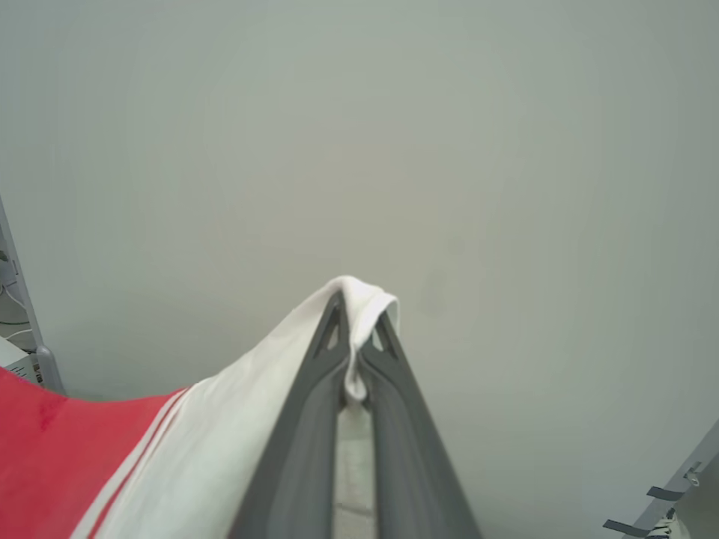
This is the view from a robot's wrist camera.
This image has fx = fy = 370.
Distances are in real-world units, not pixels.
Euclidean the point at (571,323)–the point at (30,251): 0.91m
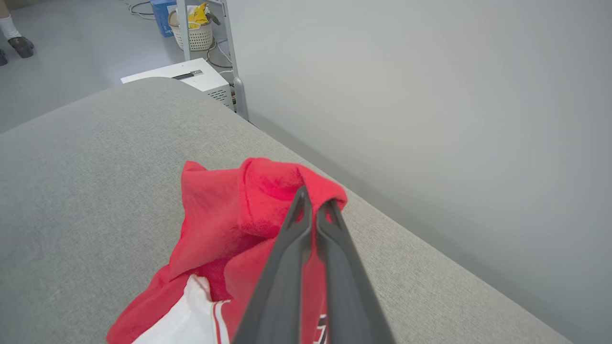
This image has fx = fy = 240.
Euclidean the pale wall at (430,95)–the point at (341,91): 0.18m
